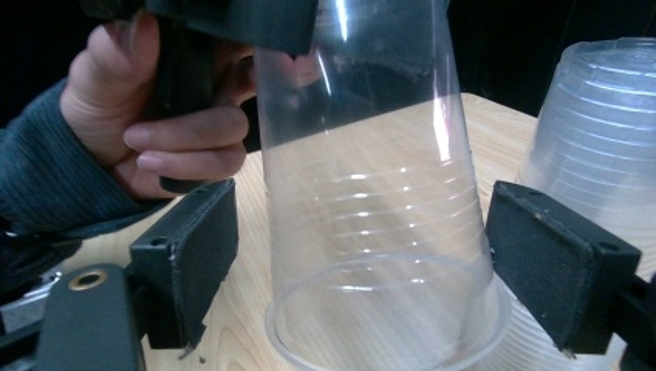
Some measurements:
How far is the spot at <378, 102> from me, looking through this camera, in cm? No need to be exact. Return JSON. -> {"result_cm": 8}
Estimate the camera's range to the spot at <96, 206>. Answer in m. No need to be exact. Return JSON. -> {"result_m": 0.19}
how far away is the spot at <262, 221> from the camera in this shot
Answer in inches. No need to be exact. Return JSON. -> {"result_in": 13}
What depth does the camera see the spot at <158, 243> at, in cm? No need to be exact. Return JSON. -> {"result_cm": 7}
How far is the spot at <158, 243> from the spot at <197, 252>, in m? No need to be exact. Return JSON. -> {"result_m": 0.01}
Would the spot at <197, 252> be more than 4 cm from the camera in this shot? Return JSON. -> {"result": true}
